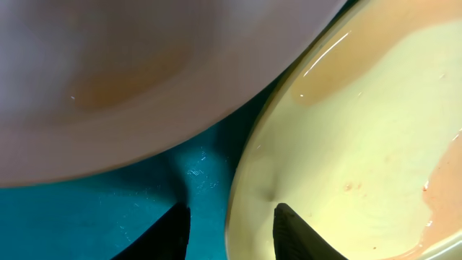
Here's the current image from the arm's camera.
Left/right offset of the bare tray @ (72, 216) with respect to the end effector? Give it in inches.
2.4 inches to the left.
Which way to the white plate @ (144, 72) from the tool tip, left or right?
Left.
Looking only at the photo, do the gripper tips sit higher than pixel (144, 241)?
Yes.
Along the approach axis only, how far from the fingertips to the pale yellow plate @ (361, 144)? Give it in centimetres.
1.2 centimetres.
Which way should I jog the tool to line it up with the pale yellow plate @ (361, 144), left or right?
Right.
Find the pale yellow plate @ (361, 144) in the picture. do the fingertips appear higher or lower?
Lower.
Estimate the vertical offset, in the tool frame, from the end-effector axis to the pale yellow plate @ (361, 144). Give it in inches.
1.0 inches up.
